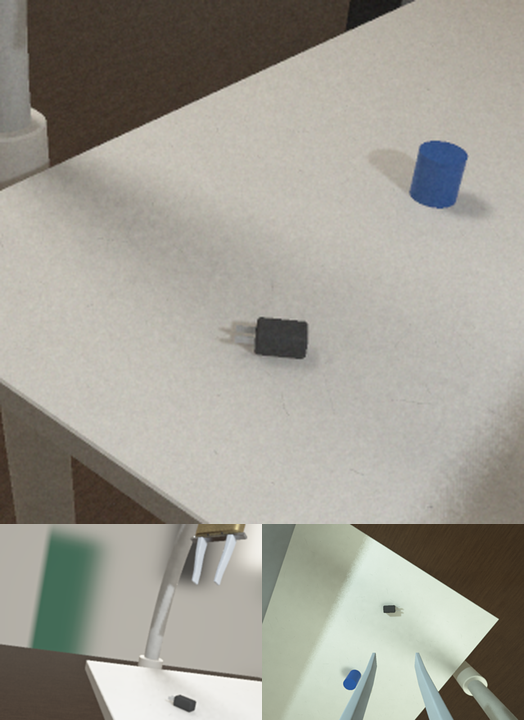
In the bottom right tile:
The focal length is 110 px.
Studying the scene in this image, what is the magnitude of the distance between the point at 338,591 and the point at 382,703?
0.500 metres

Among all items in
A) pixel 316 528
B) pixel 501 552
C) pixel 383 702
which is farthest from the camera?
pixel 501 552

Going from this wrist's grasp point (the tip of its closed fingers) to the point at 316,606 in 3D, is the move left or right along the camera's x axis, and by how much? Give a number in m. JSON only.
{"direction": "left", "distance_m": 0.288}

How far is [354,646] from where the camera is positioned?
44.0 cm

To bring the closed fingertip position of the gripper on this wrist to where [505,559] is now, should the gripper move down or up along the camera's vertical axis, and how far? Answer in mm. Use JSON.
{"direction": "up", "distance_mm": 653}

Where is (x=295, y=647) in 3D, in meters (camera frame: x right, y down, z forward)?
(-0.400, 0.107, 0.456)

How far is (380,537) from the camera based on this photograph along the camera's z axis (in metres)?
1.091

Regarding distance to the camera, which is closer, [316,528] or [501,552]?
[316,528]

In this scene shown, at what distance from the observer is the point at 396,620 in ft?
1.348

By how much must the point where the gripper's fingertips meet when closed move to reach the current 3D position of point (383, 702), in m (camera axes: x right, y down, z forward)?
(-0.045, 0.305, 0.345)

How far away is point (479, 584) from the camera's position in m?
1.126

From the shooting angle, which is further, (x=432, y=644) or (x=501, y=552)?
(x=501, y=552)

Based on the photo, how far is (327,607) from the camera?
41.5 cm

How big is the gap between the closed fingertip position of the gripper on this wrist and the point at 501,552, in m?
1.555

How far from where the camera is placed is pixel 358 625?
42.3 centimetres

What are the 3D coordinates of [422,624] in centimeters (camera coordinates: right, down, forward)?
(10.9, 1.0, 40.8)

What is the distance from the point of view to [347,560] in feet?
1.242

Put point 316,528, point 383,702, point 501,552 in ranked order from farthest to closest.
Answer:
point 501,552 > point 383,702 > point 316,528

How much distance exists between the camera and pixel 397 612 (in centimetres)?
40.4

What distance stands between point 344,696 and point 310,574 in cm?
51.3

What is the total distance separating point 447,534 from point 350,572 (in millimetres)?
1153

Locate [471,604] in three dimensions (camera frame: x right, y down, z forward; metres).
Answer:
(0.270, -0.062, 0.384)

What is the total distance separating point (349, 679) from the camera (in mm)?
410

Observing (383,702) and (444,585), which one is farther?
(383,702)

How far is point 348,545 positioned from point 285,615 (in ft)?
1.181

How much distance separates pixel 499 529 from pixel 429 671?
4.803ft

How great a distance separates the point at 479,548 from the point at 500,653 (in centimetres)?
114.2
